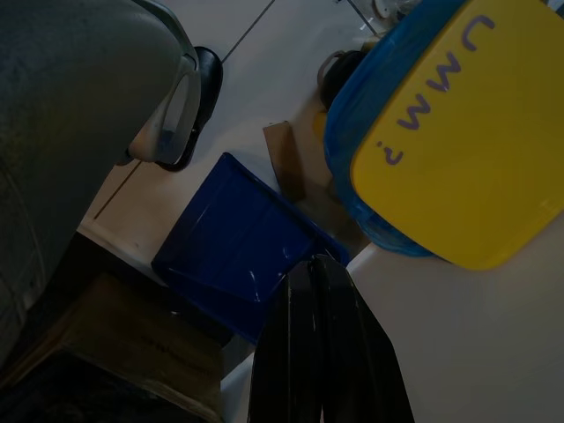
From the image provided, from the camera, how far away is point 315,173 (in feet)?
2.27

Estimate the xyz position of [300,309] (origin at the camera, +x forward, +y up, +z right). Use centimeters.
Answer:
(7.8, -2.3, 0.4)

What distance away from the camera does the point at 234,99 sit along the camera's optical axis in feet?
2.02

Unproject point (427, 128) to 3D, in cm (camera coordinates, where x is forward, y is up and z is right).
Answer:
(36.2, 7.7, 14.9)

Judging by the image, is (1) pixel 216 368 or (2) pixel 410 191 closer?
(2) pixel 410 191

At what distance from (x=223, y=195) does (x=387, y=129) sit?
0.39m

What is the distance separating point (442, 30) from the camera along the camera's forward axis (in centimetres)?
33.4

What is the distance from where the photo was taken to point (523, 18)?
0.33m

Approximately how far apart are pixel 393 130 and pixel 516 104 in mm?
129

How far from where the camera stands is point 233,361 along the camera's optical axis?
30.11 inches

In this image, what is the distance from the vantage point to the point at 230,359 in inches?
30.61

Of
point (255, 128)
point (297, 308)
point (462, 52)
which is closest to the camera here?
point (297, 308)

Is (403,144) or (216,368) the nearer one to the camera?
(403,144)

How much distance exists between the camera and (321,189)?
2.315 ft

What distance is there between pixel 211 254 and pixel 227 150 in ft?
0.71

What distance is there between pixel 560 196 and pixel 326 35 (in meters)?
0.41

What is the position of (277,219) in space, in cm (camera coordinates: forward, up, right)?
(72.0, -3.1, -0.7)

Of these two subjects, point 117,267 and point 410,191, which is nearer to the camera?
point 410,191

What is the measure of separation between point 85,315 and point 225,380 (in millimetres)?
313

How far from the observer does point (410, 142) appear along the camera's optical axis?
365mm

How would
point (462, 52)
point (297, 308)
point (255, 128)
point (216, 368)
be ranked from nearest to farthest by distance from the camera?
point (297, 308) < point (462, 52) < point (255, 128) < point (216, 368)

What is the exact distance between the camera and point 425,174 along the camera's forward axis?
0.38m

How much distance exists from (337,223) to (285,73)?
314 millimetres
